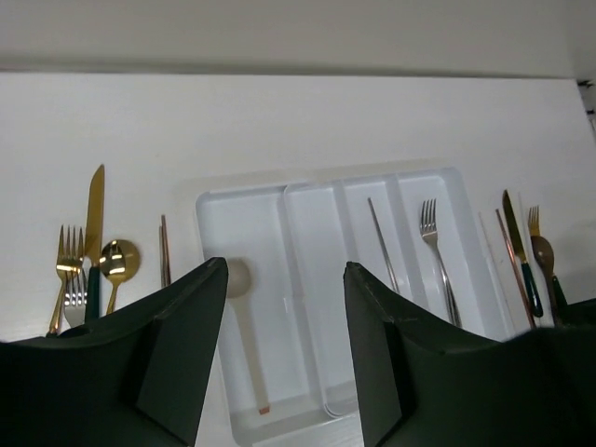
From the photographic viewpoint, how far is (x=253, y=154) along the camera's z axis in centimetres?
46.6

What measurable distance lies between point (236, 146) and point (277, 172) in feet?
0.200

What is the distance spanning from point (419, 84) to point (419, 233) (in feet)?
0.789

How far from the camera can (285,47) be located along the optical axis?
0.455 m

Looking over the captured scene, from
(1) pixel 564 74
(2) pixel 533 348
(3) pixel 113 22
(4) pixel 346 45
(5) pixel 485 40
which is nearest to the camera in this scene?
(2) pixel 533 348

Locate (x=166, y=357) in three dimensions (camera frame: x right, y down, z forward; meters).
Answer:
(-0.031, 0.030, 0.085)

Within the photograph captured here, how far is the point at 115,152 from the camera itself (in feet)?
1.375

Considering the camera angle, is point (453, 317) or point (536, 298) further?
point (536, 298)

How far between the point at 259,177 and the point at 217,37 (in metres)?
0.167

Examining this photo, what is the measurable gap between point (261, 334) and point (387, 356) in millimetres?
365

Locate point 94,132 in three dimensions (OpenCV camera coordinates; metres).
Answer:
(-0.234, -0.108, 0.417)

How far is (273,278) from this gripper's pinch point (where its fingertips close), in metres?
0.294

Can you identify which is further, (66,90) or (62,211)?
(66,90)

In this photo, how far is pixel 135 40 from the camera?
1.312 feet

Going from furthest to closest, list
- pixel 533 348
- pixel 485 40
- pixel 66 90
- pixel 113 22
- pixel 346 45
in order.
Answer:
pixel 485 40 → pixel 346 45 → pixel 66 90 → pixel 113 22 → pixel 533 348

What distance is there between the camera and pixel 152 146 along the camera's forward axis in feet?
1.417

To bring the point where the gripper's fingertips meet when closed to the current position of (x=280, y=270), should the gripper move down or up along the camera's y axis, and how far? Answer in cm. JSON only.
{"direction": "down", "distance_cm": 3.6}

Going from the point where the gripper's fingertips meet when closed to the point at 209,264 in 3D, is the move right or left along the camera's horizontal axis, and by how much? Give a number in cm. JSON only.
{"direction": "left", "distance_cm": 2.7}

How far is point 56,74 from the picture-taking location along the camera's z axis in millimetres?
417

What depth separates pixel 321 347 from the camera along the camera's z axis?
43.8cm

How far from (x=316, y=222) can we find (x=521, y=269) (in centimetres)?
33.6

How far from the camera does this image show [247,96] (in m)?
0.480

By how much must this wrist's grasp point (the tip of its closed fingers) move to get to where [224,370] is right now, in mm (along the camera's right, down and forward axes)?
(-75, 142, 254)

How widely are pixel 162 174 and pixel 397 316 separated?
0.396 m

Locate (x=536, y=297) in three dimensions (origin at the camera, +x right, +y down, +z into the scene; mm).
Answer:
(357, 105, 540)

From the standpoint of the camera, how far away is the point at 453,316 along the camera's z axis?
1.619 feet
